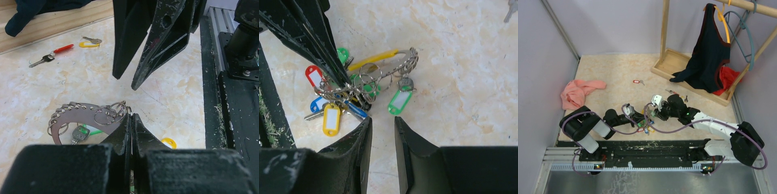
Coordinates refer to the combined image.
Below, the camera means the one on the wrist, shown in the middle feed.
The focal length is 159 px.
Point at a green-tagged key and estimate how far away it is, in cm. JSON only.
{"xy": [400, 99], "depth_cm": 24.2}
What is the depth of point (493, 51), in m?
0.263
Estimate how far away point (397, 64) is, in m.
0.165
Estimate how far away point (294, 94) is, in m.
0.235
